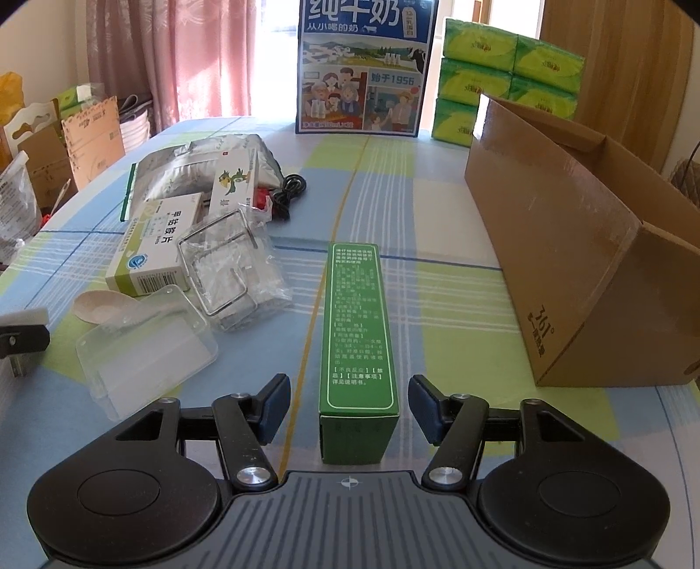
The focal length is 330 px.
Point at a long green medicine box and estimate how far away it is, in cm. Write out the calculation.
Pixel: (357, 324)
Edges: (321, 353), (392, 353)
Size in pixels = 392 − 321 = 71 px
Real size ≈ 2.6 cm
Depth = focal length × real size / size in pixels = 330 × 2.6 / 71 = 12.1 cm
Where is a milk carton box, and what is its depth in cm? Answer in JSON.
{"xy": [363, 66], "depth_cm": 43.8}
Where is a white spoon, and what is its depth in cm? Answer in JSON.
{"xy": [101, 309], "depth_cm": 19.8}
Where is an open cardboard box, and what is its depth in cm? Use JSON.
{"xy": [569, 263], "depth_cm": 16.4}
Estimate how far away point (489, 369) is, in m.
0.201
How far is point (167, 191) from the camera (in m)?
0.300
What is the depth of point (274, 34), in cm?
112.2
